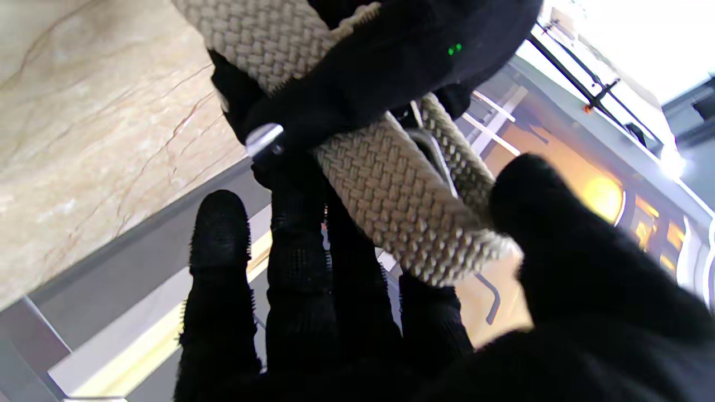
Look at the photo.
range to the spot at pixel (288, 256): 98 millimeters
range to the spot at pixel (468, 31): 81 millimeters
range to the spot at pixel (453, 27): 79 millimeters
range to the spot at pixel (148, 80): 230 millimeters
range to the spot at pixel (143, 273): 364 millimeters
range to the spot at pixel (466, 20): 80 millimeters
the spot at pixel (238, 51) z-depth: 96 millimeters
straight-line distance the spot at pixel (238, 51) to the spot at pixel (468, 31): 69 millimeters
